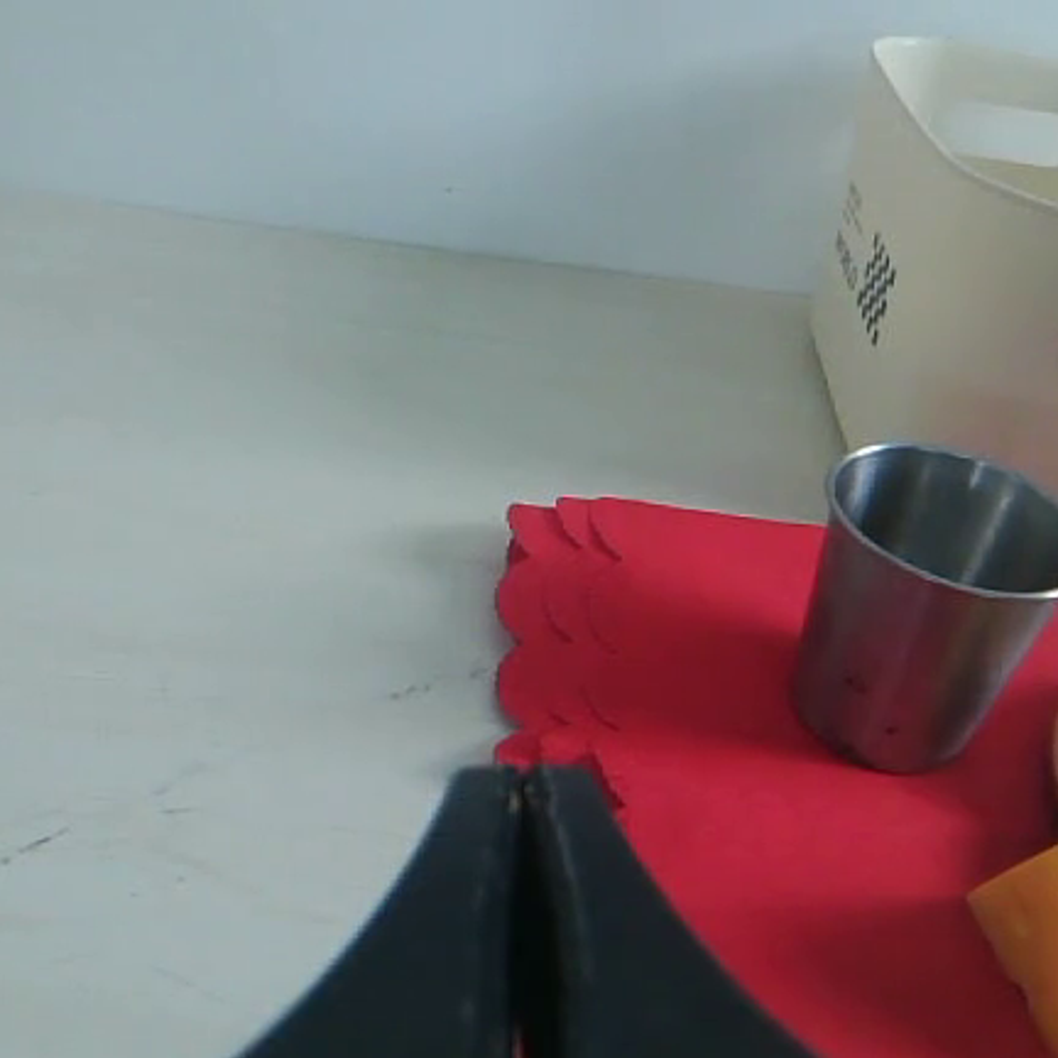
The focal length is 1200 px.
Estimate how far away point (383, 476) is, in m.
0.470
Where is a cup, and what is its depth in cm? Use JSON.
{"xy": [936, 598], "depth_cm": 31.7}
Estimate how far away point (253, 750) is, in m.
0.345
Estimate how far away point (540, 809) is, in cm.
10.4
